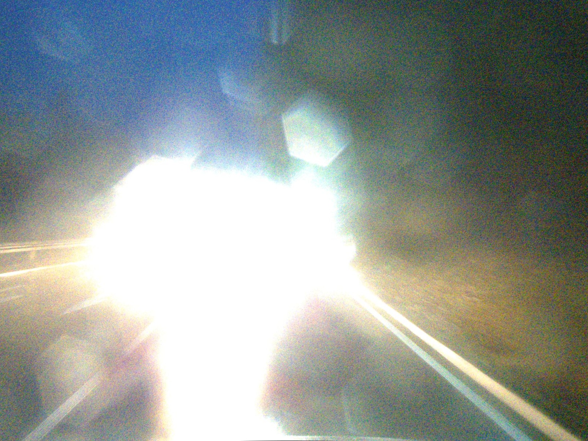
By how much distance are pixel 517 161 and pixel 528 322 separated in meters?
9.47

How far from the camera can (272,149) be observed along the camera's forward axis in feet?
155

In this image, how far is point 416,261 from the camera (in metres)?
14.4

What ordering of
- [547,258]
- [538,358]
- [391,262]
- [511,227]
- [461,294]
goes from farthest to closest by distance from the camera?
[391,262] → [511,227] → [461,294] → [547,258] → [538,358]

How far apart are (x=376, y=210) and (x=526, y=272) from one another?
13.9m

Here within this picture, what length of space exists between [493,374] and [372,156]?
2569cm

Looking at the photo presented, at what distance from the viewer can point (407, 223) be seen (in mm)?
18576

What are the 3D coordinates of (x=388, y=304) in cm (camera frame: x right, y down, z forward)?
(168, 142, 1054)

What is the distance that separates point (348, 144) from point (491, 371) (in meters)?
32.3

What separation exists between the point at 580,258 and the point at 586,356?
2552mm

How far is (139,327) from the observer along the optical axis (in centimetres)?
814

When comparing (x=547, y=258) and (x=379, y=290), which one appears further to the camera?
(x=379, y=290)

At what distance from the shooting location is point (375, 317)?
32.6 ft

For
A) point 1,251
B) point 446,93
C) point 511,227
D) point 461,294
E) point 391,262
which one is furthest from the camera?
point 446,93

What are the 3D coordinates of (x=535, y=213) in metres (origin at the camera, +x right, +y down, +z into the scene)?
(4.75, -0.13, 11.70)

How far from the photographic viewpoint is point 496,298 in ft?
30.9

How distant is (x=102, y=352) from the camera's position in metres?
6.95

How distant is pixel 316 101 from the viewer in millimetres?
32748

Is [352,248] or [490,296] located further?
[352,248]

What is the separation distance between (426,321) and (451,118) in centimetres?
1158

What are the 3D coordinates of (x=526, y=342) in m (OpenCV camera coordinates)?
(2.79, 1.39, 7.18)

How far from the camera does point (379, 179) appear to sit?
3125cm

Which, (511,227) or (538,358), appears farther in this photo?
(511,227)
